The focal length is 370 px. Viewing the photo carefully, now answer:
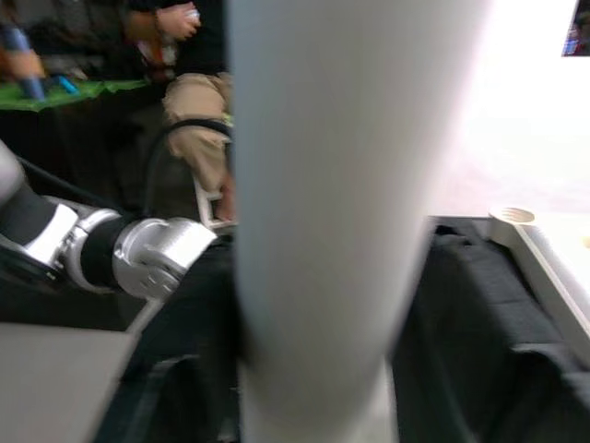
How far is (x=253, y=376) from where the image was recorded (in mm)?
73

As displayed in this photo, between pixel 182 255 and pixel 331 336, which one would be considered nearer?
pixel 331 336

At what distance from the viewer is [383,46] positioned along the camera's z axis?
50mm

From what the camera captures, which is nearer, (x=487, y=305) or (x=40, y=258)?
(x=487, y=305)

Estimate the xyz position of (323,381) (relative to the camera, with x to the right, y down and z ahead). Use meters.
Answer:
(0.005, 0.032, 0.069)

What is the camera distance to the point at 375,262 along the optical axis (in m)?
0.058

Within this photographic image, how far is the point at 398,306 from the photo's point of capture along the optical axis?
6.6 centimetres

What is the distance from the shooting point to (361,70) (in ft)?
0.169

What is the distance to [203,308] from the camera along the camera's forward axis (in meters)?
0.061

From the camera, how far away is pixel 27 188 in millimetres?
262

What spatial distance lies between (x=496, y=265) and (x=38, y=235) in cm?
29.6

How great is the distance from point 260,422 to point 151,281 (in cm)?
18.5

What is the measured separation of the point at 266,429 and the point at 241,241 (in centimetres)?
4.6

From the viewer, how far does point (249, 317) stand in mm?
66

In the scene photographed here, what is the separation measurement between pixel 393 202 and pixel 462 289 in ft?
0.063

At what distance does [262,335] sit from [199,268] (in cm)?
1.9

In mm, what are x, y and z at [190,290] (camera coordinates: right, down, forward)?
(-19, 14, 66)

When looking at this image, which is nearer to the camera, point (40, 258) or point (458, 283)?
point (458, 283)

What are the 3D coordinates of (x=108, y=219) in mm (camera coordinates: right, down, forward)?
(-147, 5, 284)

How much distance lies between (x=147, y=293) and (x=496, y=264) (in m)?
0.235

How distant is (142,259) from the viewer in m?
0.243
